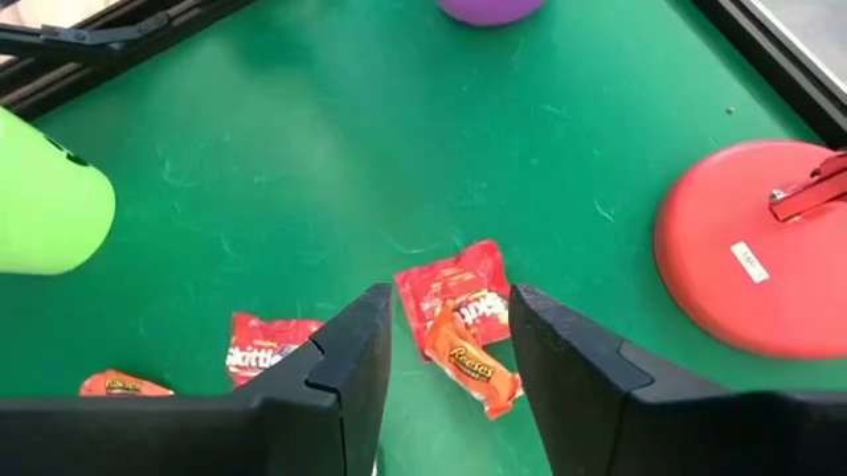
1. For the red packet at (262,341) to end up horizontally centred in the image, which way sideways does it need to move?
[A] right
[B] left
[A] right
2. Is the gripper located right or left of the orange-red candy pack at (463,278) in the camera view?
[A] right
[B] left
[B] left
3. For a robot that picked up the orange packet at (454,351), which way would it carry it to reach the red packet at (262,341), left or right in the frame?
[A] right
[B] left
[B] left
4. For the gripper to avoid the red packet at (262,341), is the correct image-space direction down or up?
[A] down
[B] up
[B] up
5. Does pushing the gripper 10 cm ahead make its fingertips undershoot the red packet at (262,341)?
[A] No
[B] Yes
[B] Yes
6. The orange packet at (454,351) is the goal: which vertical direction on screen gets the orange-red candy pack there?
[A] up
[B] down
[B] down
